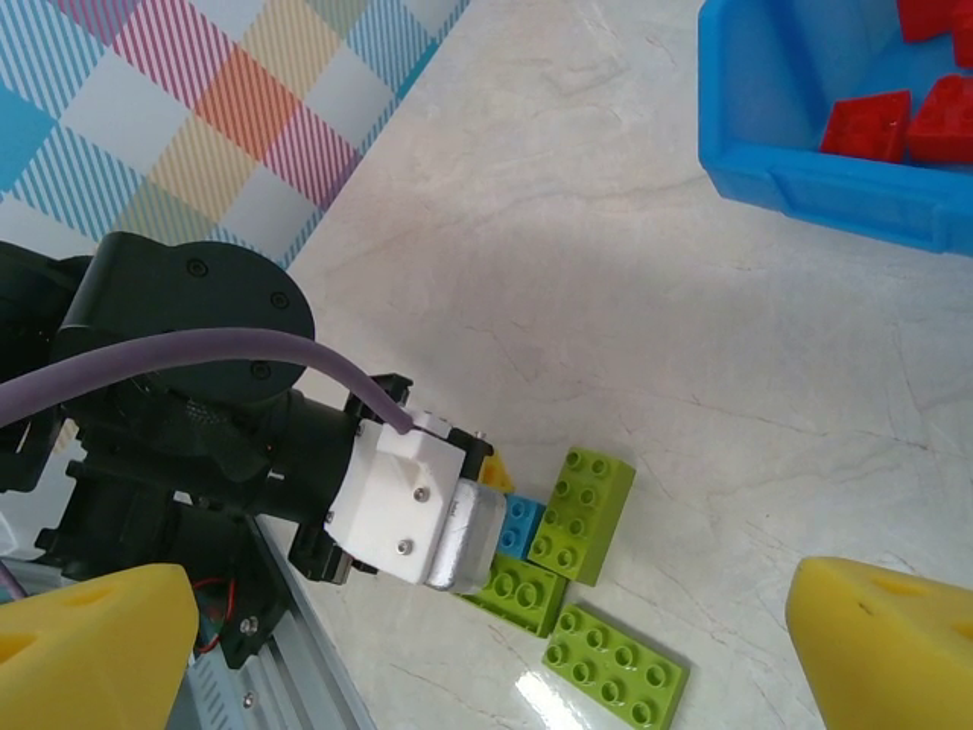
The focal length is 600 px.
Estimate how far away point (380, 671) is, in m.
0.359
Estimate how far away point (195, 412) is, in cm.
18.8
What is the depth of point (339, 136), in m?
0.740
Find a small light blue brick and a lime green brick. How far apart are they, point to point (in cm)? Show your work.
Small light blue brick: pixel (525, 513), depth ~ 31.6 cm
Lime green brick: pixel (616, 669), depth ~ 26.4 cm
Gap in the image plane ~ 6.8 cm
Depth gap = 31.6 - 26.4 = 5.2 cm
Total distance = sqrt(gap in the image plane**2 + depth gap**2) = sqrt(6.8**2 + 5.2**2) = 8.6 cm
